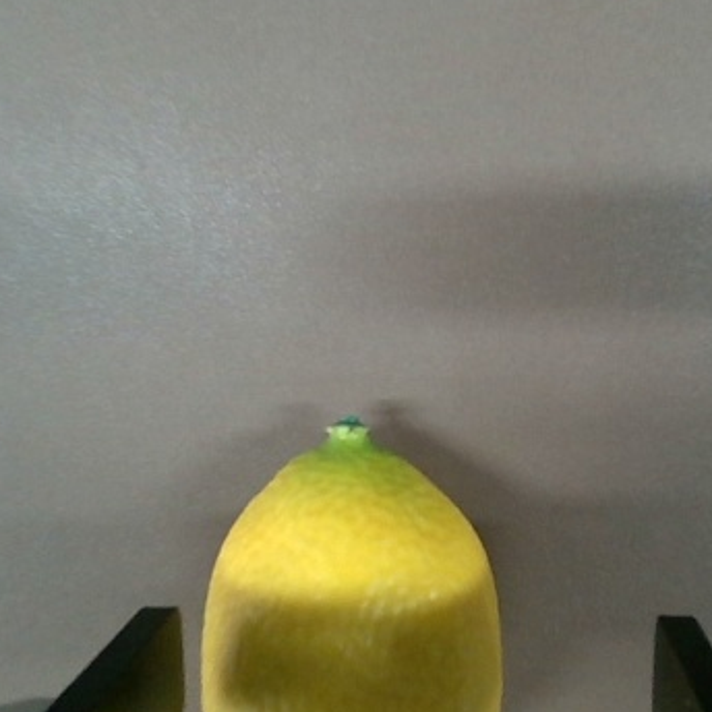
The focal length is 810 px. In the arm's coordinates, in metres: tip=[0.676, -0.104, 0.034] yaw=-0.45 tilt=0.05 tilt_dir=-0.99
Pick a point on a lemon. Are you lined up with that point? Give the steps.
Lemon: pixel (350, 636)
Going straight down, the gripper lands at: (419, 653)
Error right in the image ≈ -0.011 m
Error up in the image ≈ 0.012 m
Image right, in the arm's axes = (cos(yaw), sin(yaw)) = (cos(-0.45), sin(-0.45)) = (0.900, -0.435)
Image up, in the arm's axes = (-sin(yaw), cos(yaw)) = (0.435, 0.900)
Move = error right × image right + error up × image up = -0.011 × (0.900, -0.435) + 0.012 × (0.435, 0.900) = (-0.005, 0.016) m
New position = tip + move = (0.676, -0.104) + (-0.005, 0.016) = (0.671, -0.088) m
Distance to move = √((-0.005)² + 0.016²) = 0.017 m
Lined up (within 0.02 m)? 0.017 < 0.02, so yes
